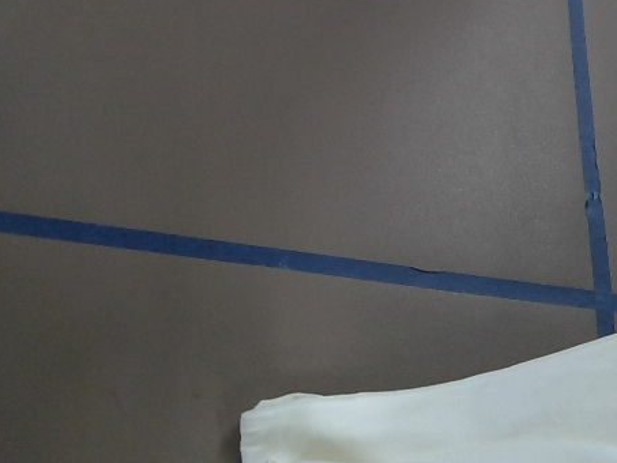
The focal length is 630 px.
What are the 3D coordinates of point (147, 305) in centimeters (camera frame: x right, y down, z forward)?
(-7.2, 3.4, 29.2)

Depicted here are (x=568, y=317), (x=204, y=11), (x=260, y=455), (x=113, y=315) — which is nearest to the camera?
(x=260, y=455)

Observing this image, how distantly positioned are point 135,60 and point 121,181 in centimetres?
7.1

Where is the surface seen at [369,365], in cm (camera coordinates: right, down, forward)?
(2.8, 6.2, 29.1)

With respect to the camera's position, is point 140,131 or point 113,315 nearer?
point 113,315

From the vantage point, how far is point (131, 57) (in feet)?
1.11

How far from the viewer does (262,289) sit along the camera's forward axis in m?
0.30

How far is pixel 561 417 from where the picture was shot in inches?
11.18

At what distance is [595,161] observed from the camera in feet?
1.14

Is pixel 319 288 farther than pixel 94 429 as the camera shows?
Yes

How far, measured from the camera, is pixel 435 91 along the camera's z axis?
35.0 centimetres

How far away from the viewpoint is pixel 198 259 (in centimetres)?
30.1

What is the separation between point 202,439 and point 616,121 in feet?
0.93

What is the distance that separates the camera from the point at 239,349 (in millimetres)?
288

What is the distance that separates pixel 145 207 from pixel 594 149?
0.806 ft

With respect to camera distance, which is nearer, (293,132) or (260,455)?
(260,455)

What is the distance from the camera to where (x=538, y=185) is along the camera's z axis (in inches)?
13.19

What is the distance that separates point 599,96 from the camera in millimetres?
365

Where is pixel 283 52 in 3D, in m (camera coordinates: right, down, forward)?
(-0.013, -0.099, 0.350)

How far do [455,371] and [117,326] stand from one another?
0.16m

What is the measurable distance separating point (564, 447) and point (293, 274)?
0.15 m

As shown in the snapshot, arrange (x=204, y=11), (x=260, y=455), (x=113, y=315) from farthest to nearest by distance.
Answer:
(x=204, y=11) > (x=113, y=315) > (x=260, y=455)

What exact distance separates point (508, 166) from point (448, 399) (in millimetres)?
132
